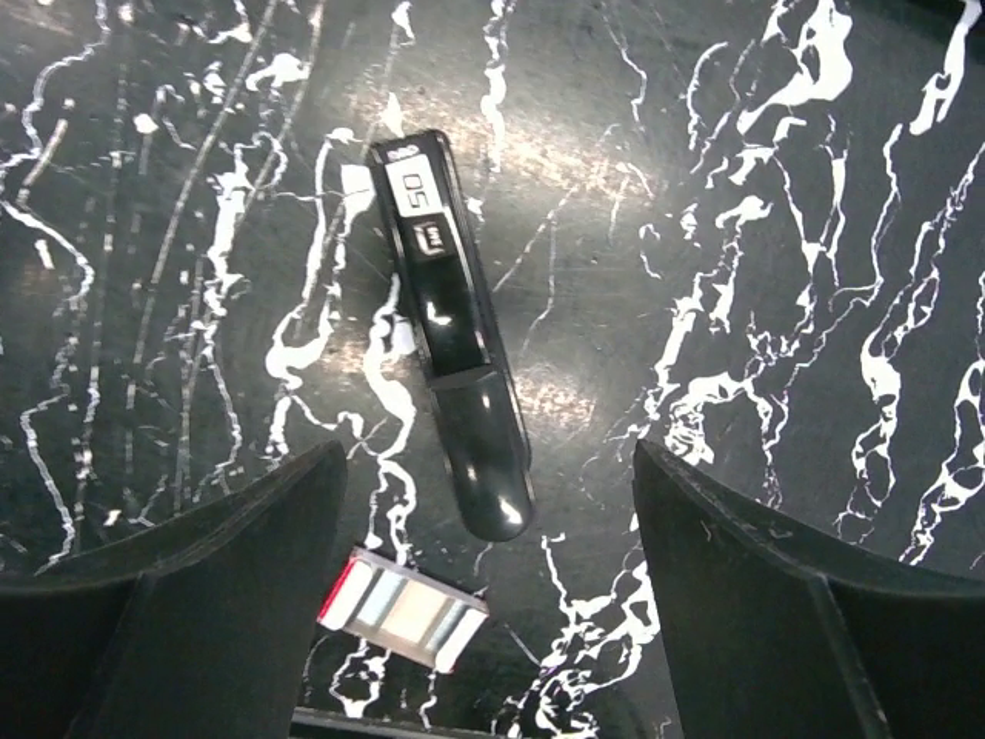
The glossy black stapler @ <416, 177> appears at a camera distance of twenty centimetres.
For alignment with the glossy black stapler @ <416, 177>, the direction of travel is left.
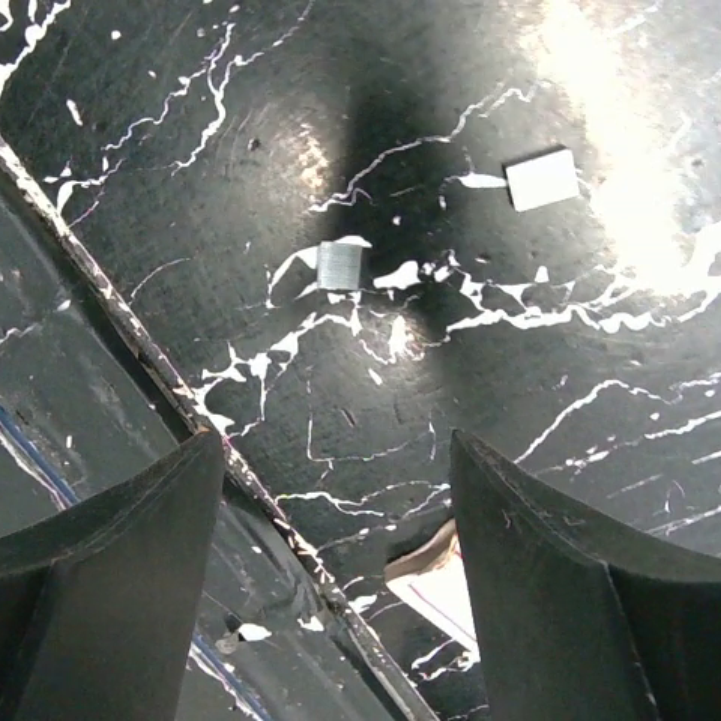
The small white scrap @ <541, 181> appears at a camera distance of sixteen centimetres.
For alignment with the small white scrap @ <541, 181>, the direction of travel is right.
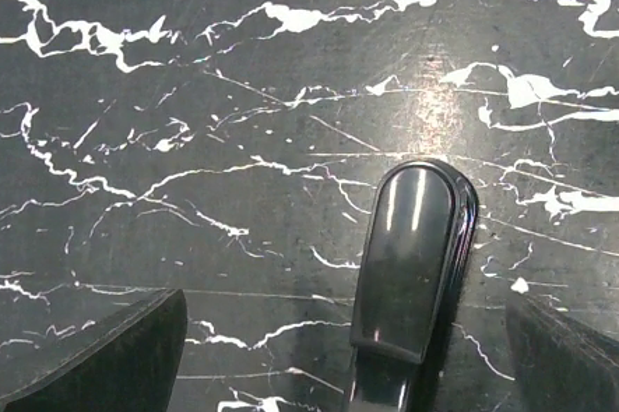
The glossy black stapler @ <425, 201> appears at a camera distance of seventeen centimetres.
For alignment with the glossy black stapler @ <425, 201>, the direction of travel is right.
